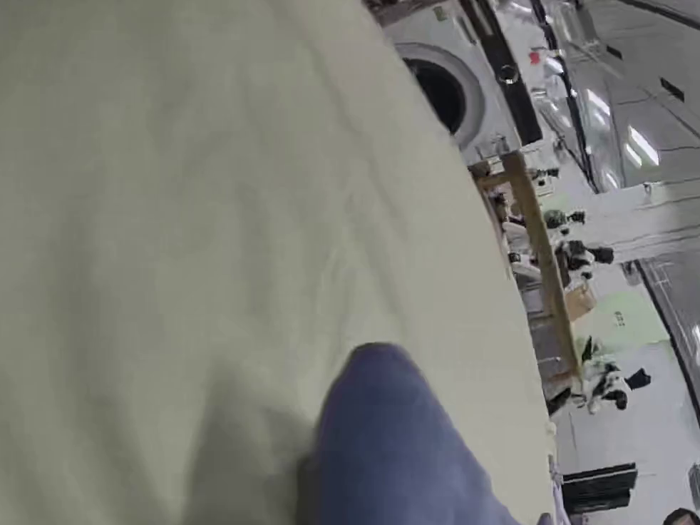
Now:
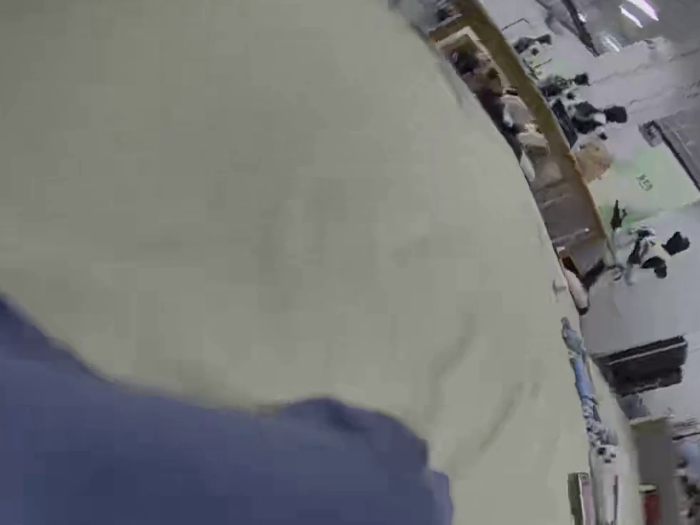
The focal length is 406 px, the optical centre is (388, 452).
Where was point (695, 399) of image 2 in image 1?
[640, 522]
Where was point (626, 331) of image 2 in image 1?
[581, 456]
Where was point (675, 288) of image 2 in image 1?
[632, 420]
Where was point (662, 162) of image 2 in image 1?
[637, 300]
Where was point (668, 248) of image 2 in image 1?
[631, 383]
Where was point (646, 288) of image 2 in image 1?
[605, 418]
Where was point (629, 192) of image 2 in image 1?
[603, 327]
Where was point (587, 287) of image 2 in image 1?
[552, 411]
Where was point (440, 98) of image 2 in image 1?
[498, 281]
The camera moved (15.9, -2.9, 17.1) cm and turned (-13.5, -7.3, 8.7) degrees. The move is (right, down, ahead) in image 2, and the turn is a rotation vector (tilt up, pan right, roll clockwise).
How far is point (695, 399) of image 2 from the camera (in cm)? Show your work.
In image 1: (640, 522)
Lens distortion: too large to triangulate
Estimated depth ≈ 474.4 cm
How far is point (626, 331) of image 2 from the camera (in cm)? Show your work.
In image 1: (581, 456)
Lens distortion: too large to triangulate
Estimated depth ≈ 431.4 cm
